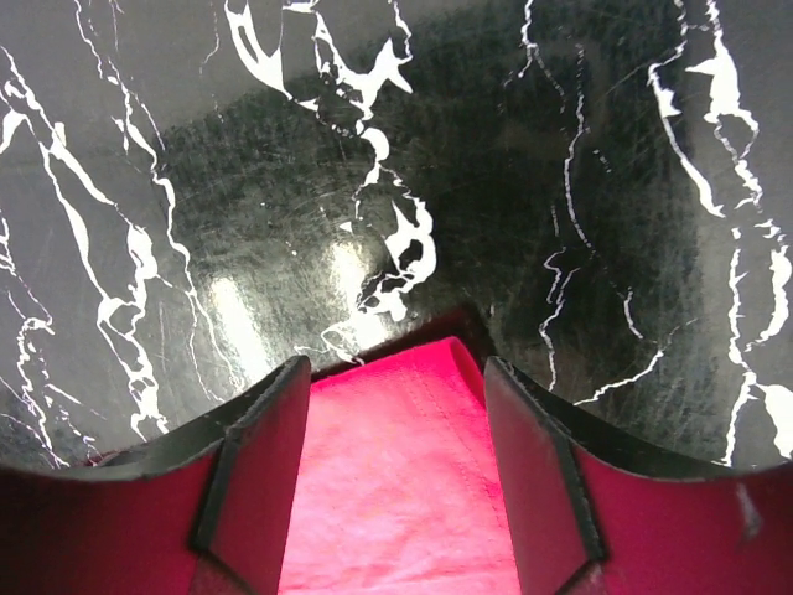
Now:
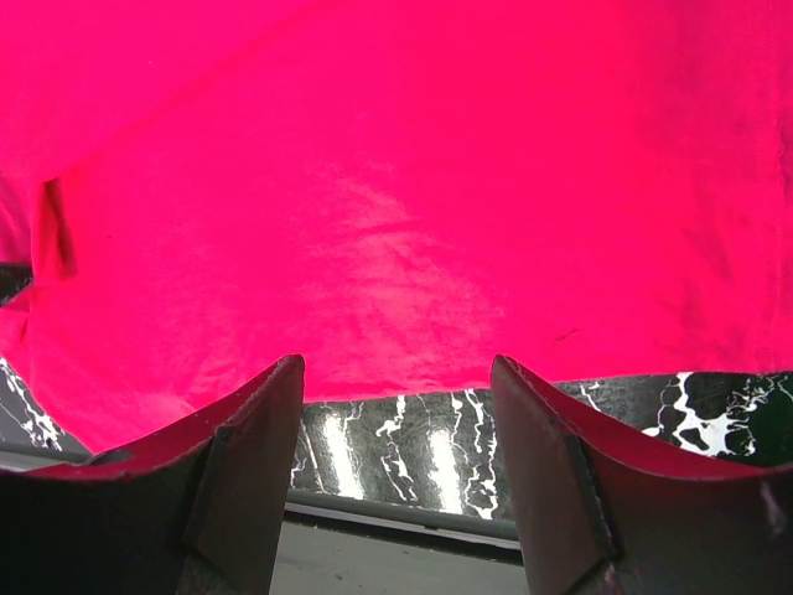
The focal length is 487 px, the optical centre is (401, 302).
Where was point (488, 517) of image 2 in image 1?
out of view
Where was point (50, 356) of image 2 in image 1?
out of view
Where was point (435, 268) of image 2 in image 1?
out of view
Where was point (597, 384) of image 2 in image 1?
out of view
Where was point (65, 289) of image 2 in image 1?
out of view
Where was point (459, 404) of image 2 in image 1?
out of view
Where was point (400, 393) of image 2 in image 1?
out of view
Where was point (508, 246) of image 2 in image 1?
out of view
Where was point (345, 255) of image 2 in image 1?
out of view
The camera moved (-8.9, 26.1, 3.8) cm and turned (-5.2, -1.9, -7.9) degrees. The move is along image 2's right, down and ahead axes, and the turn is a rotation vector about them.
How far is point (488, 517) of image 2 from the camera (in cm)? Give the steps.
Match in image 1: out of view, so can't triangulate
Estimated depth ≈ 35.7 cm
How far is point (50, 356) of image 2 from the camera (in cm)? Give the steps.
Match in image 1: out of view, so can't triangulate
Estimated depth ≈ 44.1 cm
